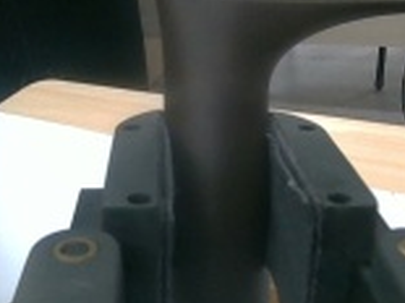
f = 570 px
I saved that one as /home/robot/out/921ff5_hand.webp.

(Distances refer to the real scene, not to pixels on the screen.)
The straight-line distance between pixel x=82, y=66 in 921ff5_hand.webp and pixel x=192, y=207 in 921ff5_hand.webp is 1346 millimeters.
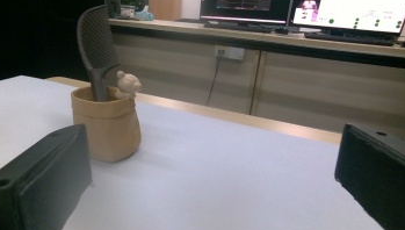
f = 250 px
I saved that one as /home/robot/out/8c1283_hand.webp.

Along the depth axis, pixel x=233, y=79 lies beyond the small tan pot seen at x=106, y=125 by 1271 millimeters.
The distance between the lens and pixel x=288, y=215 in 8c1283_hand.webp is 251 millimeters.
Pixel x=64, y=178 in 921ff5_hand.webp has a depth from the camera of 386 millimeters.
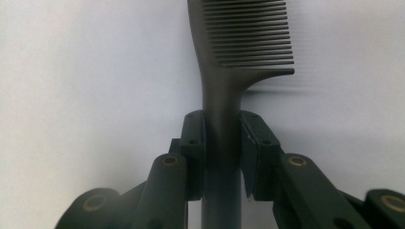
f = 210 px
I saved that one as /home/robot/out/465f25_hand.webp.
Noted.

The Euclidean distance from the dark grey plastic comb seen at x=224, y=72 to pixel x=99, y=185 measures 132 millimeters.
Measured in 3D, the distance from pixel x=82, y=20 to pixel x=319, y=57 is 169 millimeters.
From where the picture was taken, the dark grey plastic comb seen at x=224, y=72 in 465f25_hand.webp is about 81 millimeters away.
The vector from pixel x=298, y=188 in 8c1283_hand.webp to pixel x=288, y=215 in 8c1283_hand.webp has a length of 48 millimeters.
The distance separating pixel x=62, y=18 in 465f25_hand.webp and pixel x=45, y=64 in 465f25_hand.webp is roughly 39 millimeters.
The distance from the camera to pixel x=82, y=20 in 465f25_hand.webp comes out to 158 millimeters.
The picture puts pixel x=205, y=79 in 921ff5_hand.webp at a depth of 84 millimeters.
